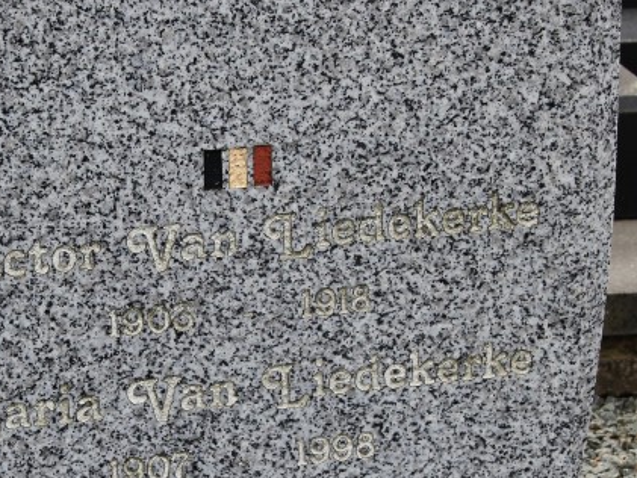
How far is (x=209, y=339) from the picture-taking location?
2.53 metres

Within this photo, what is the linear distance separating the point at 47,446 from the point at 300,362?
14.8 inches

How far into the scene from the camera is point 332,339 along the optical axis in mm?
2583

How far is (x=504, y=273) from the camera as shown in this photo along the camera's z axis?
2611 millimetres

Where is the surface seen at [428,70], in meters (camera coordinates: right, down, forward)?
(0.15, -0.23, 2.47)

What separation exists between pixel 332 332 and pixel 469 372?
23cm

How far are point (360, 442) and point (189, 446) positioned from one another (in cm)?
26

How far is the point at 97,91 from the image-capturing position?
234 centimetres

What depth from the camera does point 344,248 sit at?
8.31 ft

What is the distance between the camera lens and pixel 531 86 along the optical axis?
2.52 meters

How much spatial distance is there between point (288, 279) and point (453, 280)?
0.80 feet

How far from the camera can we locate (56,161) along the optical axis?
2357mm

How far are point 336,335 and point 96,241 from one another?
0.39 m

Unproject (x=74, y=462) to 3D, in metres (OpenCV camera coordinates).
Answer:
(-0.34, 0.31, 2.53)

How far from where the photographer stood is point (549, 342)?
8.77 feet

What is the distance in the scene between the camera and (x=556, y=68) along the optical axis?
252cm

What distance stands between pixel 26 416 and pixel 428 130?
2.23ft

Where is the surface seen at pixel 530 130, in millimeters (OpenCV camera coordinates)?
(294, -150, 2538)
